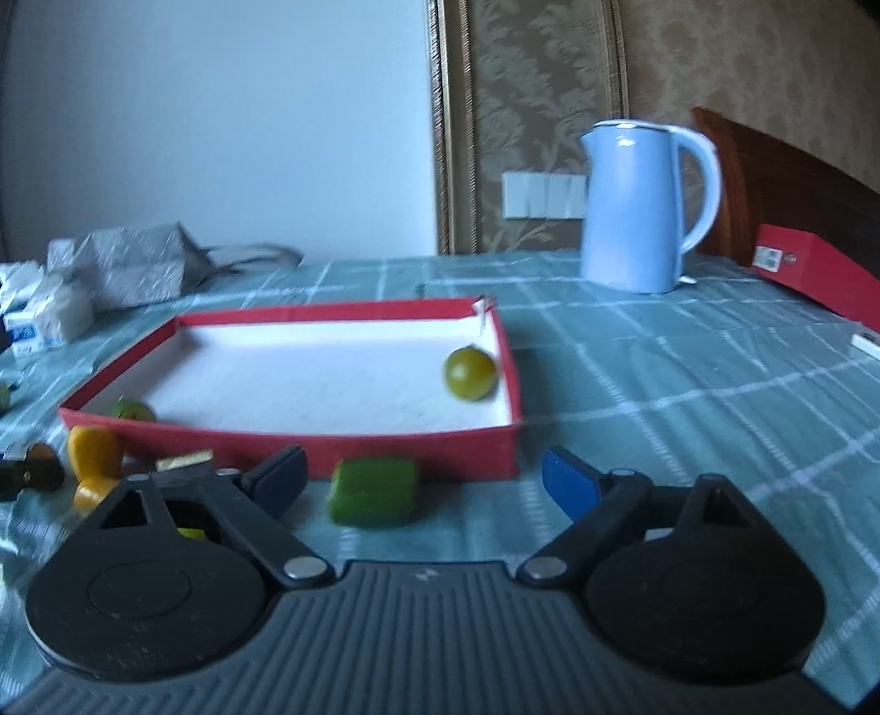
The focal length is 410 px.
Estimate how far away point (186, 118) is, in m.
0.66
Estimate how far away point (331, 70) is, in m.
0.65
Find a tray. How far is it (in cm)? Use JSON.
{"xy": [341, 446], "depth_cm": 19.2}
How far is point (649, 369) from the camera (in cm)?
30.0
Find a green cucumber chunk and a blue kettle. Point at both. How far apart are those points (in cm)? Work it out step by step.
Green cucumber chunk: at (374, 491), depth ≈ 16.6 cm
Blue kettle: at (633, 208), depth ≈ 46.5 cm
Gap across the image ≈ 38.2 cm
Depth gap = 46.5 - 16.6 = 29.9 cm
Distance = √(gap across the image² + depth gap²) = √(38.2² + 29.9²) = 48.5 cm
